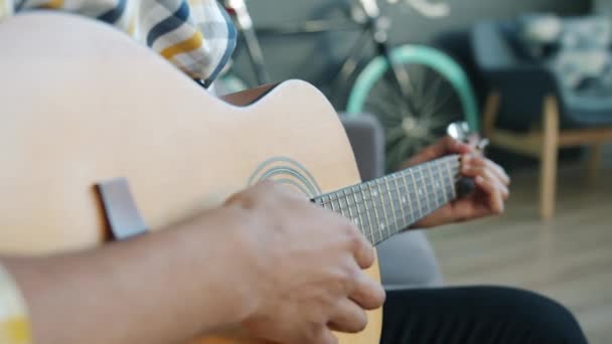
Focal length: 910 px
Prompt: From this photo, how wide is the bicycle wheel at [415, 102]? Answer in m. A rough figure will do. Number only.
Response: 0.6

Prompt: Which is the more faraway one, the wooden chair leg at [549, 158] or the gray upholstered chair at [403, 246]?
Response: wooden chair leg

Prompt: From end to end, how long is the wooden chair leg at [549, 158]? Answer in m. A rough figure will do. Number only.
Response: 0.6

Prompt: From the bicycle wheel at [415, 102], how far is the gray upholstered chair at [403, 246]? Answer in m. A rough figure will do. Number only.
Response: 2.2

